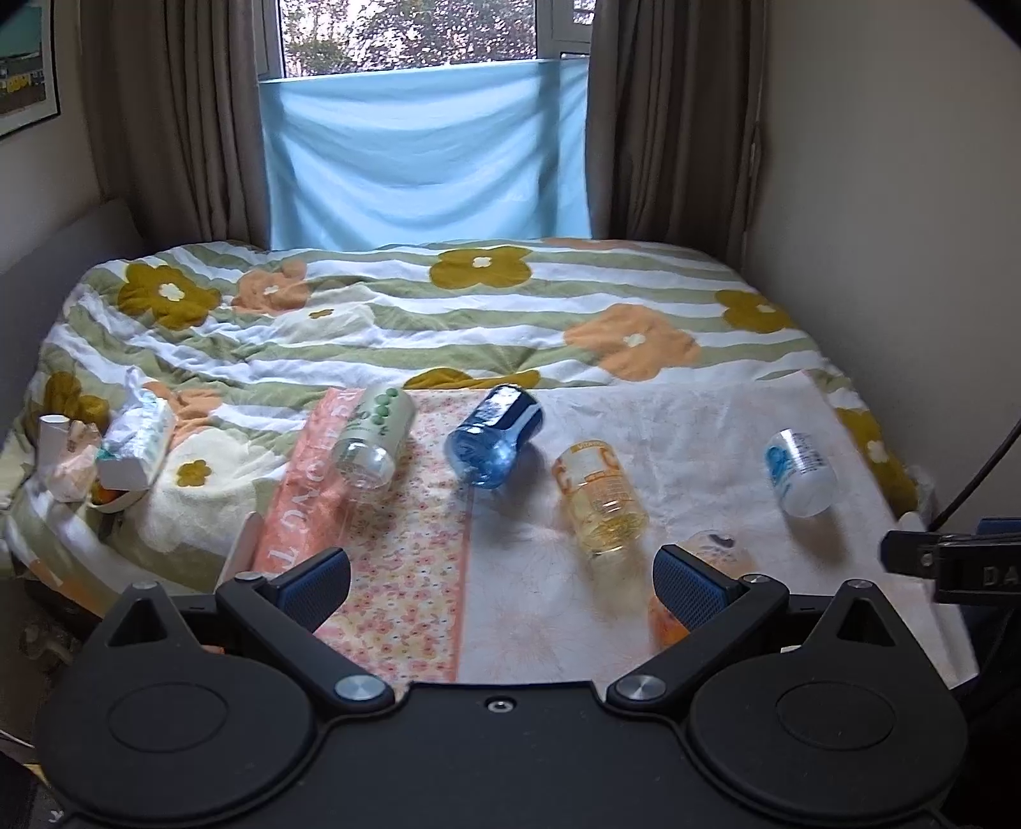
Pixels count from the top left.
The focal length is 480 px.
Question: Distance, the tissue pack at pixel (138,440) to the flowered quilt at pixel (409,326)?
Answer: roughly 606 mm

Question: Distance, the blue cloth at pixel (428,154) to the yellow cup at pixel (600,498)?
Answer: roughly 1450 mm

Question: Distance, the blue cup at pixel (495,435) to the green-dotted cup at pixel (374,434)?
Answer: roughly 107 mm

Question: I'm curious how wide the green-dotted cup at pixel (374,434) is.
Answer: roughly 58 mm

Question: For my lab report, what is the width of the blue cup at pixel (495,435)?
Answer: roughly 58 mm

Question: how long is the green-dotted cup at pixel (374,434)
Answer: roughly 105 mm

